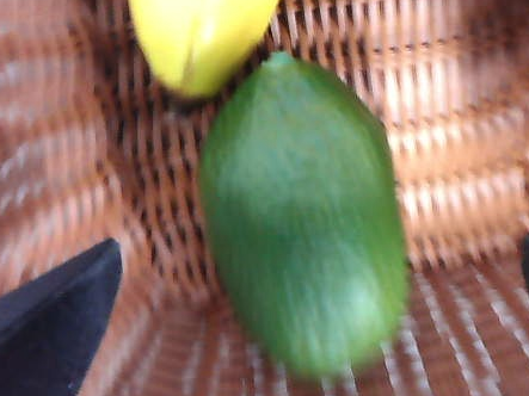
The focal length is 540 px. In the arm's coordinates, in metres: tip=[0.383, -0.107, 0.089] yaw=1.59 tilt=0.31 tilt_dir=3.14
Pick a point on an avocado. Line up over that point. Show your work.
Avocado: pixel (297, 179)
Where the gripper would land: (328, 246)
Offset right in the image ≈ -0.007 m
Offset up in the image ≈ 0.016 m
Image right, in the arm's axes = (cos(yaw), sin(yaw)) = (cos(1.59), sin(1.59)) = (-0.019, 1.000)
Image up, in the arm's axes = (-sin(yaw), cos(yaw)) = (-1.000, -0.019)
Move = offset right × image right + offset up × image up = -0.007 × (-0.019, 1.000) + 0.016 × (-1.000, -0.019) = (-0.016, -0.007) m
New position = tip + move = (0.383, -0.107) + (-0.016, -0.007) = (0.367, -0.114) m
Distance to move = √((-0.016)² + (-0.007)²) = 0.017 m
Lined up before moving (within 0.02 m)? 0.017 < 0.02, so yes
